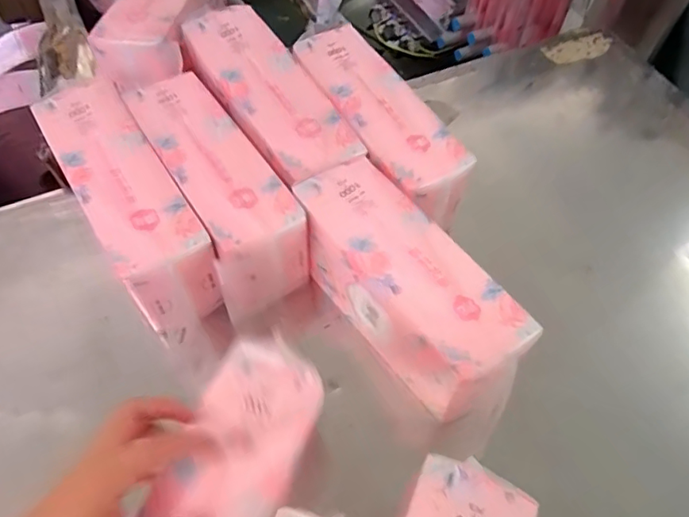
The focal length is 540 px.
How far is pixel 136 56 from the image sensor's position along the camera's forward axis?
599 mm

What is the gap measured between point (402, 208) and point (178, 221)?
0.699ft

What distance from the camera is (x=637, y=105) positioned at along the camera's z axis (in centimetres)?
118.0

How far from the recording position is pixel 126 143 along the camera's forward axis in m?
0.554

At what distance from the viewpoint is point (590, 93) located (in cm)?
123.5

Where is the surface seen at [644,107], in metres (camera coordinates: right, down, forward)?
(0.649, -0.327, 1.169)

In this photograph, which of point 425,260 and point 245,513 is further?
point 425,260

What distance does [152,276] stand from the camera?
49.0cm

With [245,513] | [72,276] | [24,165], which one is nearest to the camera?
[245,513]

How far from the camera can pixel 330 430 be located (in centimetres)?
54.4

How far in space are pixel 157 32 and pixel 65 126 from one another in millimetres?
150

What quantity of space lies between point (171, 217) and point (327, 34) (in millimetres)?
299

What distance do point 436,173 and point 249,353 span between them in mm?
261

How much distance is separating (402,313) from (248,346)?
5.31 inches

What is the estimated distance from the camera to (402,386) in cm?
55.8

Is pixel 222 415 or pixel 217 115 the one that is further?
pixel 217 115

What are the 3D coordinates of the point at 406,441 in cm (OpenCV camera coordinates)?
(5.9, 17.7, 52.3)

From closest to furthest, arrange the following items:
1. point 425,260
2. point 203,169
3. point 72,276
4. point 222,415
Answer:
point 222,415 < point 425,260 < point 203,169 < point 72,276

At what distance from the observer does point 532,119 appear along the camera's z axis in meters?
1.346

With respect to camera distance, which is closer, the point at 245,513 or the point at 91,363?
the point at 245,513

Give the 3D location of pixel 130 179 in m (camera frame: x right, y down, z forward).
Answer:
(-0.210, -0.078, 0.533)

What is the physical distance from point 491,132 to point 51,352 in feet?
3.864

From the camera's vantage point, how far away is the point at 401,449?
1.698 feet
